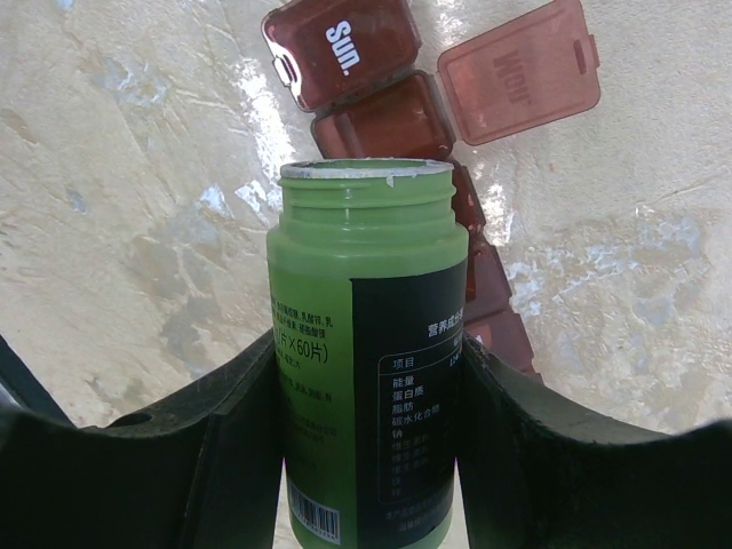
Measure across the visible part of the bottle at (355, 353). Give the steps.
Actual span ≈ 4.5 cm
Edge pixels: (276, 353), (460, 353)
Apparent span = 460 − 276 = 184 px
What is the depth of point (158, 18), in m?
0.143
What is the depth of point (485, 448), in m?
0.098
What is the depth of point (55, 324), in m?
0.197
